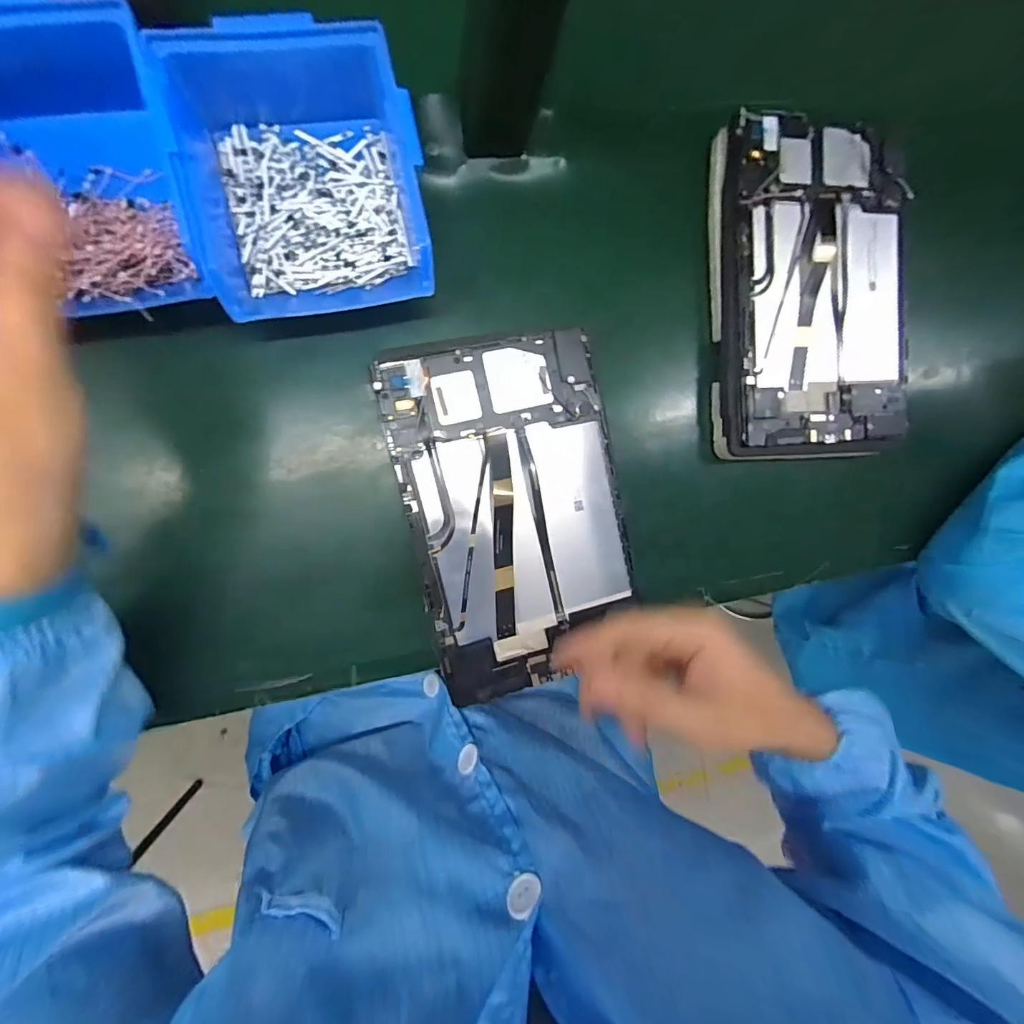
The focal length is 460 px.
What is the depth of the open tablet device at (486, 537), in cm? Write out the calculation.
Edge pixels: (452, 342), (535, 686)
Actual span ≈ 24.6 cm
Span in the image = √((535 − 452)² + (686 − 342)²) = 354 px
Distance = focal length × actual span / span in the image = 460 × 24.6 / 354 = 32.0 cm
